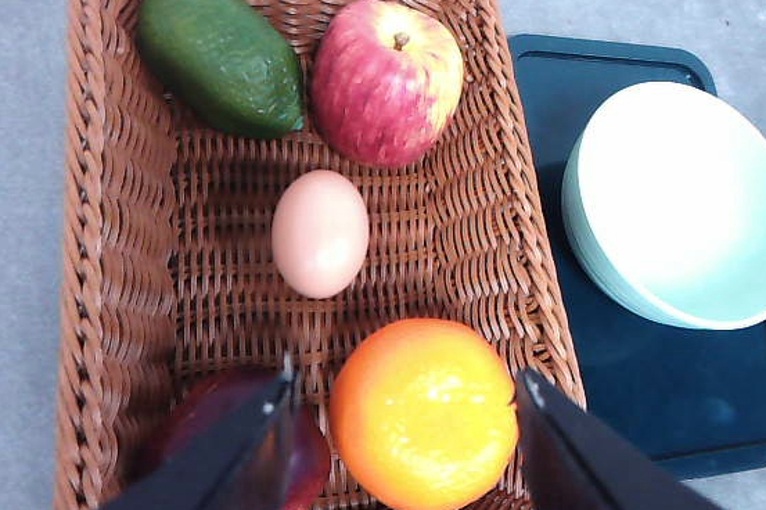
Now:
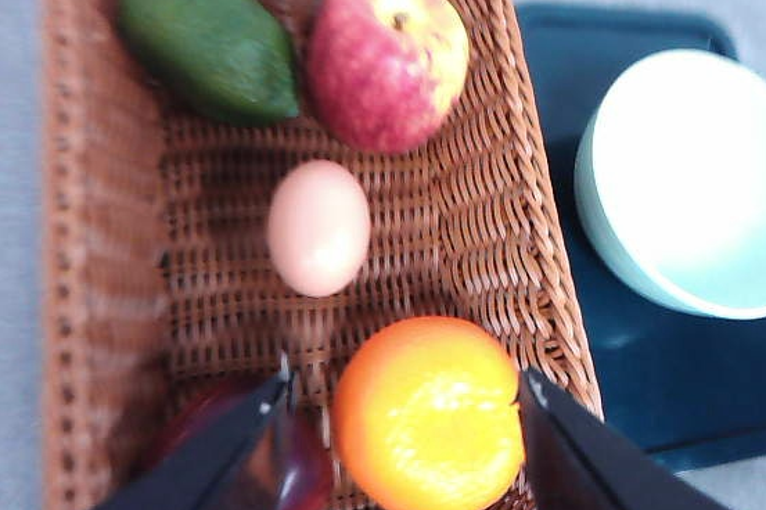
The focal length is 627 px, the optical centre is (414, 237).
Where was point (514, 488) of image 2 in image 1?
[503, 487]
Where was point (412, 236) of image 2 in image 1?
[407, 246]
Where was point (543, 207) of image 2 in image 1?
[532, 217]
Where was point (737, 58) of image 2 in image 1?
[715, 93]
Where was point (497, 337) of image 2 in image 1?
[488, 341]
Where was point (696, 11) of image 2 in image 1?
[676, 48]
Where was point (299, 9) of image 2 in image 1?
[306, 32]
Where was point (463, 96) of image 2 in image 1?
[457, 115]
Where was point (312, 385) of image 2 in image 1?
[310, 385]
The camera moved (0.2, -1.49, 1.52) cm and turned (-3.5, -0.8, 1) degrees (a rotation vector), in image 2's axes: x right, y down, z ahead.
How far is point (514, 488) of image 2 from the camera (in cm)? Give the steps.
Same point in image 1: (503, 487)
Lens distortion: small
Corrected for the turn = (503, 487) rotated by (3.5, 0.8, -1) degrees = (514, 442)
Disparity in y = 442 - 488 = -46 px
Pixels from centre = 442 - 237 = 205 px
Depth = (focal length * move down - pixels from centre * move ahead) / disparity = (627 * (-1.49) - 205 * 1.52) / (-46) = (-934.23 - 311.6) / (-46) = -1245.83 / (-46) = 27.1 cm
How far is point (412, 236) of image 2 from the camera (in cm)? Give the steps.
Same point in image 1: (407, 246)
Lens distortion: small
Corrected for the turn = (407, 246) rotated by (3.5, 0.8, -1) degrees = (416, 208)
Disparity in y = 208 - 236 = -28 px
Pixels from centre = 208 - 237 = -29 px
Depth = (focal length * move down - pixels from centre * move ahead) / disparity = (627 * (-1.49) - (-29) * 1.52) / (-28) = (-934.23 - (-44.08)) / (-28) = -890.15 / (-28) = 31.8 cm
